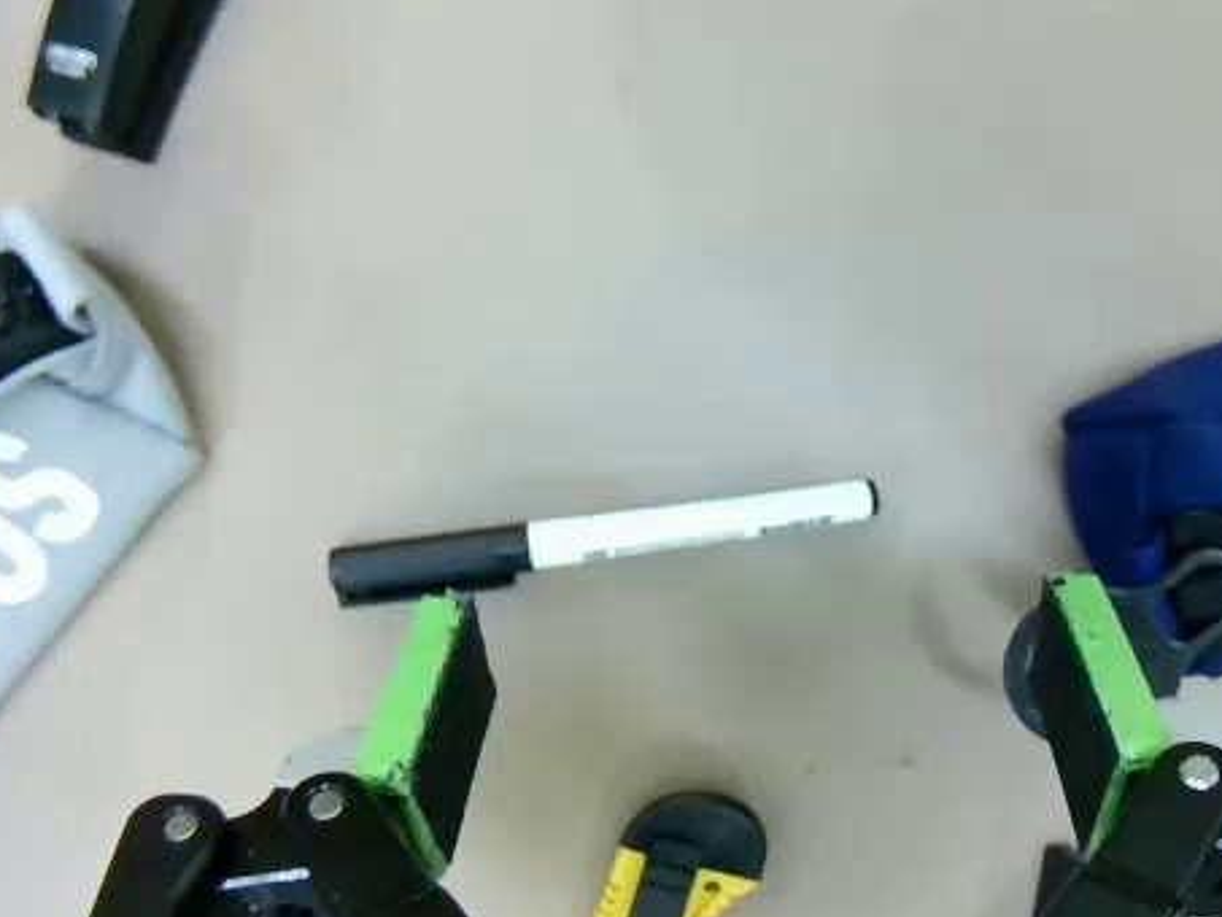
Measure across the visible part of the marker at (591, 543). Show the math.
Actual size: about 13.7 cm
Opposite edges: (330, 578), (875, 506)
Apparent size = sqrt((875 - 330)^2 + (578 - 506)^2) = 550 px
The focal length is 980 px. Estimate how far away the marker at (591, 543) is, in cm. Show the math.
Distance = focal length * actual size / apparent size = 980 * 13.7 / 550 = 24.4 cm
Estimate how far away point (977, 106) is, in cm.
26.7
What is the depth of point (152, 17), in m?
0.213
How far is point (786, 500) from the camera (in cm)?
24.1
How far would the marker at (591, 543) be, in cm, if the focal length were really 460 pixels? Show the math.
Distance = focal length * actual size / apparent size = 460 * 13.7 / 550 = 11.5 cm
